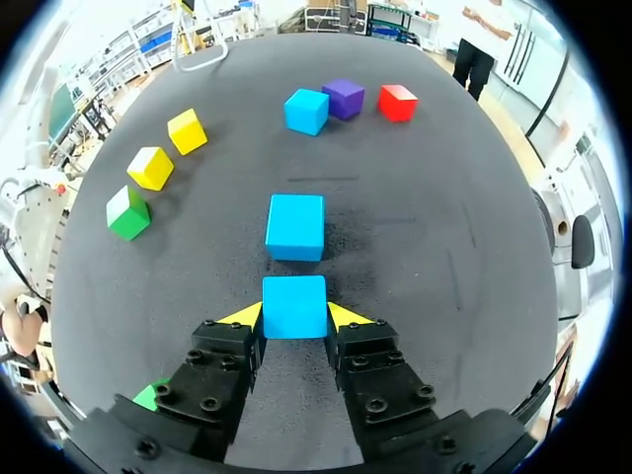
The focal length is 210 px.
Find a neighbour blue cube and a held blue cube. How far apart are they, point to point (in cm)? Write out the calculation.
Neighbour blue cube: at (295, 225), depth ≈ 10.8 cm
Held blue cube: at (295, 305), depth ≈ 9.4 cm
Gap across the image ≈ 3.8 cm
Depth gap = 10.8 − 9.4 = 1.4 cm
Distance = √(gap across the image² + depth gap²) = √(3.8² + 1.4²) = 4.0 cm
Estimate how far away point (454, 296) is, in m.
0.114
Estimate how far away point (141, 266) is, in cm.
13.1
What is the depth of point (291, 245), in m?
0.104
